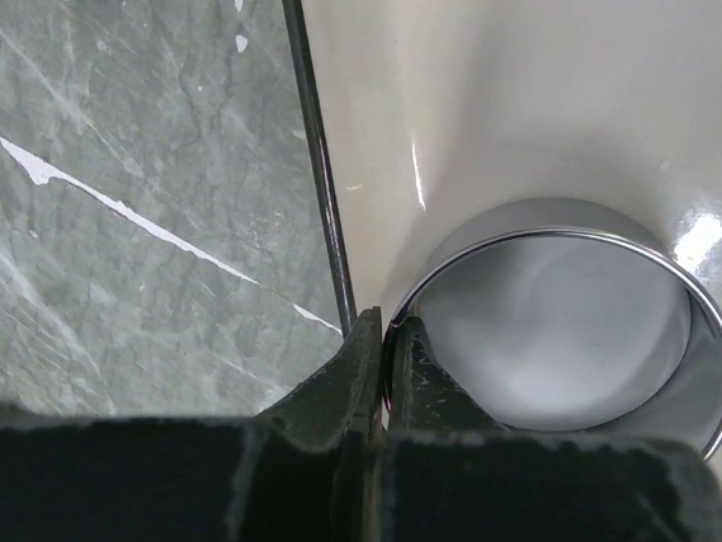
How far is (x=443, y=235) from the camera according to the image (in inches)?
6.22

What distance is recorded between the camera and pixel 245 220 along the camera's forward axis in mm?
180

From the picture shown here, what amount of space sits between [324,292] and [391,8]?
0.289ft

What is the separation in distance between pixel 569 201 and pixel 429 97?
4.7 cm

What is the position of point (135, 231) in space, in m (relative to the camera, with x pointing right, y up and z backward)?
(-0.077, 0.014, -0.196)

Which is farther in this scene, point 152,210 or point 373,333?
point 152,210

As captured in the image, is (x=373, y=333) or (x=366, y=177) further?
(x=366, y=177)

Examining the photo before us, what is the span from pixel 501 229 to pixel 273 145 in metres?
0.073

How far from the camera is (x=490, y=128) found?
143mm

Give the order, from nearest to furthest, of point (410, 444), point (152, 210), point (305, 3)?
point (410, 444)
point (305, 3)
point (152, 210)

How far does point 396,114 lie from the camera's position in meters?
0.149

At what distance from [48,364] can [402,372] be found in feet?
0.628

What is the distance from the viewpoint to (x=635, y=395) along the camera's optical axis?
0.498 feet

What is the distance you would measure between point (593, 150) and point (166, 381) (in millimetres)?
174

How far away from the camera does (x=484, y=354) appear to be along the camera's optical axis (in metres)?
0.161

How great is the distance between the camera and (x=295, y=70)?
156mm

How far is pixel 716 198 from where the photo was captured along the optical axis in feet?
0.430

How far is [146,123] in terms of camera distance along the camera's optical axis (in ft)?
0.584

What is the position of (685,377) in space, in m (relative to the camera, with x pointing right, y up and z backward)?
(0.089, -0.029, -0.141)

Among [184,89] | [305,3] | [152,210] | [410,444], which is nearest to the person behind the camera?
[410,444]

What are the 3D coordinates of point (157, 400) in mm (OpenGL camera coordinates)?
(-79, -51, -224)

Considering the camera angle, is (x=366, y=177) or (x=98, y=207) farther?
(x=98, y=207)
